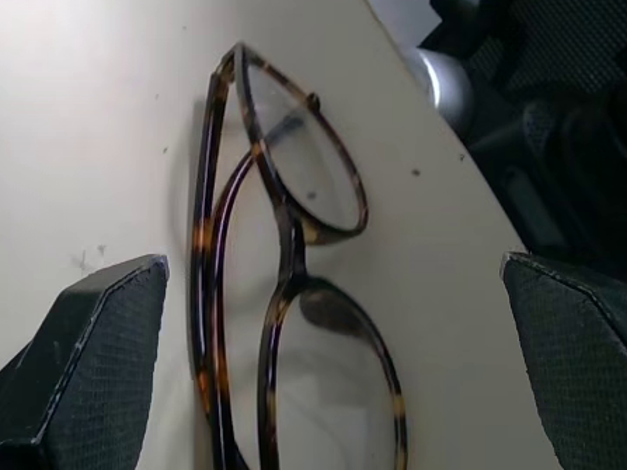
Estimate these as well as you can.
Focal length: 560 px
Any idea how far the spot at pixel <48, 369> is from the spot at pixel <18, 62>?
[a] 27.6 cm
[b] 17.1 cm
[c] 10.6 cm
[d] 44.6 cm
c
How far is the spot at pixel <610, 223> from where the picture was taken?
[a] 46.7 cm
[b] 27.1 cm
b
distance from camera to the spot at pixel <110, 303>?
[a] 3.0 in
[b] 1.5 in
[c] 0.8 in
a
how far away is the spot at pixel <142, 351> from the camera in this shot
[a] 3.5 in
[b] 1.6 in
a
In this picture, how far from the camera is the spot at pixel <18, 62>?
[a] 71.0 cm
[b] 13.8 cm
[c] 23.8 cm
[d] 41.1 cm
b
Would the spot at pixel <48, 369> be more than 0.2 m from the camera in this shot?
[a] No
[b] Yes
a
